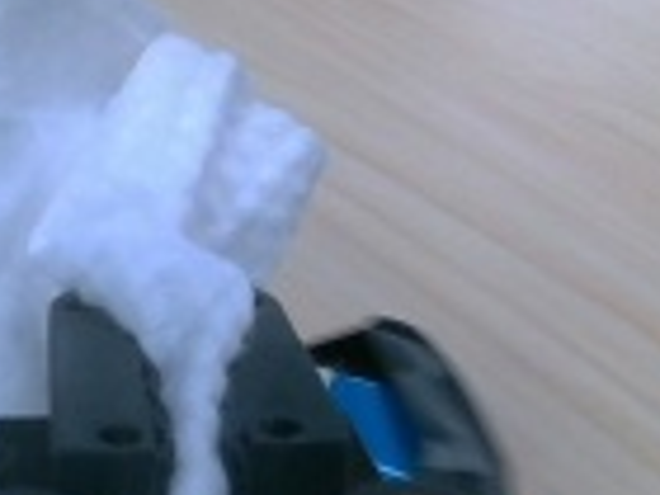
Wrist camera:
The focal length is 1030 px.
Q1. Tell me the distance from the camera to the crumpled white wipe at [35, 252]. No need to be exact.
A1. 9cm

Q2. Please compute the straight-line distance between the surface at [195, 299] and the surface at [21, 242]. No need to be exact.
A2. 2cm

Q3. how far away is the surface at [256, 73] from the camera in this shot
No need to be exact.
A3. 26cm

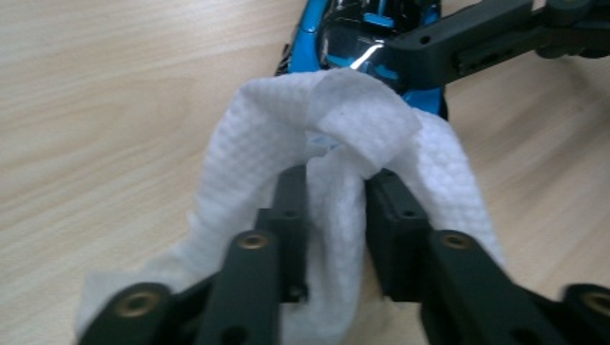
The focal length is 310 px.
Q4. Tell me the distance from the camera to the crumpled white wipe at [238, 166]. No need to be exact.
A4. 9cm

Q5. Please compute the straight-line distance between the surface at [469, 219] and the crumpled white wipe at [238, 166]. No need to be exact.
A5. 6cm

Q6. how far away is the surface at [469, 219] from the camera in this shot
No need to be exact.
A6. 8cm

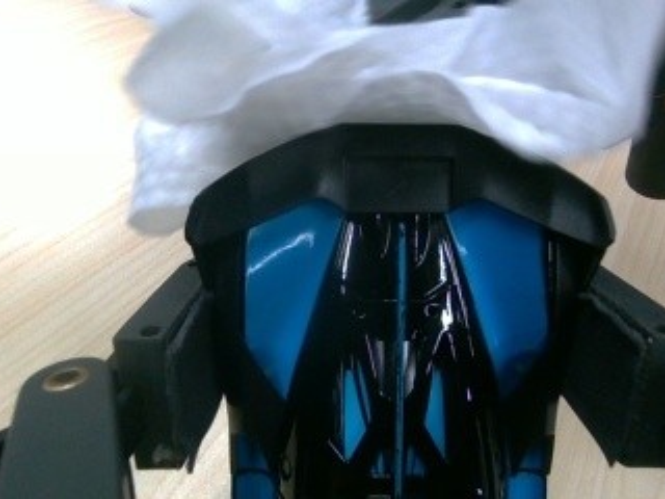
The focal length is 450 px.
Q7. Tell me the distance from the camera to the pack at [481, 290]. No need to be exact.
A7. 7cm

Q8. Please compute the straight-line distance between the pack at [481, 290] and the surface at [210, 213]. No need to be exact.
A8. 5cm

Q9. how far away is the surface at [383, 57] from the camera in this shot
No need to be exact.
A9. 7cm

